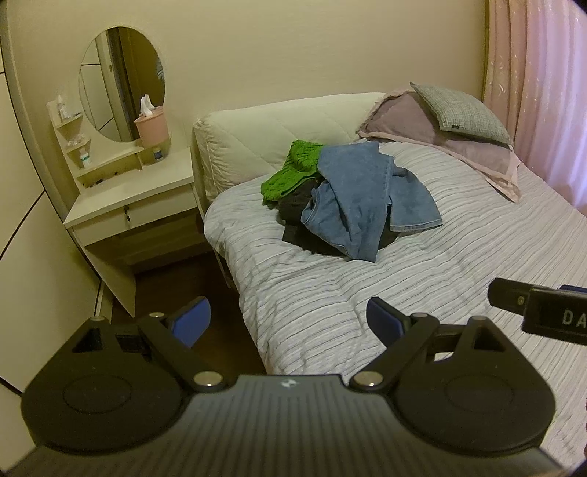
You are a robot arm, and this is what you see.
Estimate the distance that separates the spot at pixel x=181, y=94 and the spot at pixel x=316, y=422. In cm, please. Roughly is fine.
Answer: 119 cm
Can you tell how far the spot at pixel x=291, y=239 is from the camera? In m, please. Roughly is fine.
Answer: 0.71 m
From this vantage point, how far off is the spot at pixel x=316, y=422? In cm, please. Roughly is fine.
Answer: 5 cm
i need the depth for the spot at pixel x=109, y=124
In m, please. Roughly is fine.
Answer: 1.80 m
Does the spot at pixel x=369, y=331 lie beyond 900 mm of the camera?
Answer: no
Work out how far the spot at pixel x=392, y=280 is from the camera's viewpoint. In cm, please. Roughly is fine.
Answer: 59 cm
